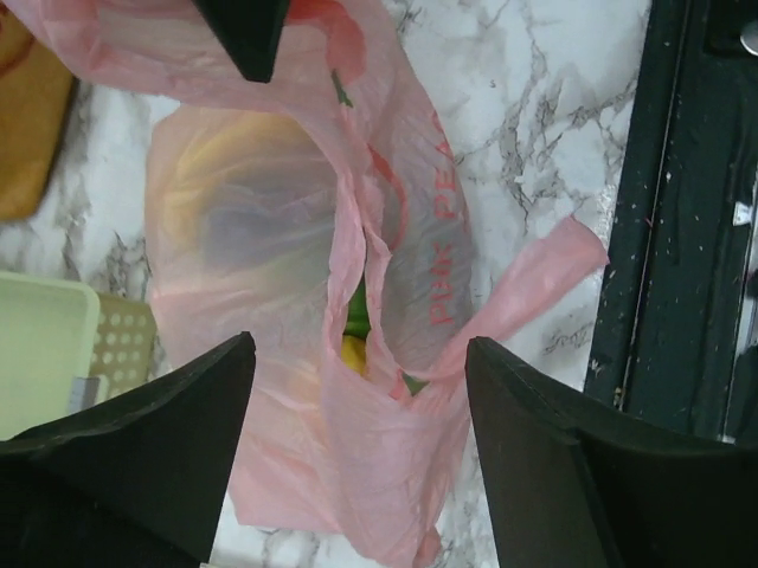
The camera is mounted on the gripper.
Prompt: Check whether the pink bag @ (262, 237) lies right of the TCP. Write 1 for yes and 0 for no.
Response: 0

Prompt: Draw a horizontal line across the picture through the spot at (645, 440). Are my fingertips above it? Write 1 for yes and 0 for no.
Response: 1.

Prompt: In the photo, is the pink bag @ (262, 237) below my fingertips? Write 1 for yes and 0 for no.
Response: 0.

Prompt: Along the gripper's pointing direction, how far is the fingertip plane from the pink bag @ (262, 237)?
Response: Around 6.2 inches.

